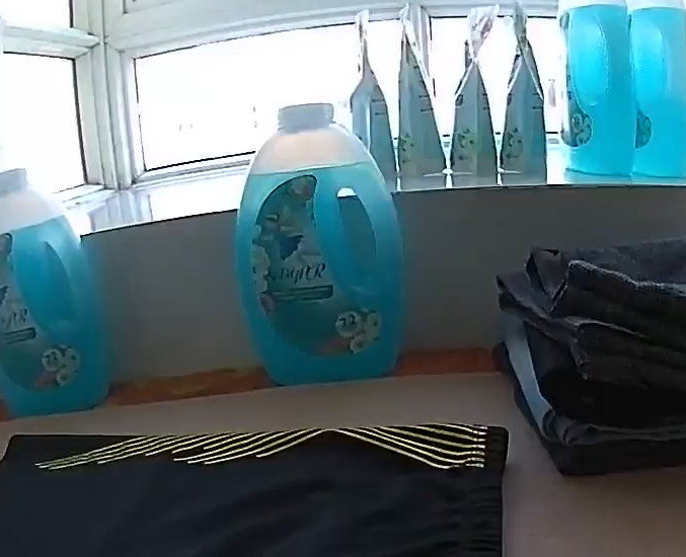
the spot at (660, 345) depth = 37.7 centimetres
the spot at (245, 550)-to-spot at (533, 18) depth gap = 93.0 centimetres
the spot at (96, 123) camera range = 136.4 centimetres
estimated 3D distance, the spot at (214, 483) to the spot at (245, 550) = 10.3 centimetres
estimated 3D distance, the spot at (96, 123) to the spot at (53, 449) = 101.5 centimetres
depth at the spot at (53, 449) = 55.0 centimetres
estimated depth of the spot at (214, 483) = 45.4 centimetres
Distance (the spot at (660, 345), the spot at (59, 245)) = 59.7 centimetres
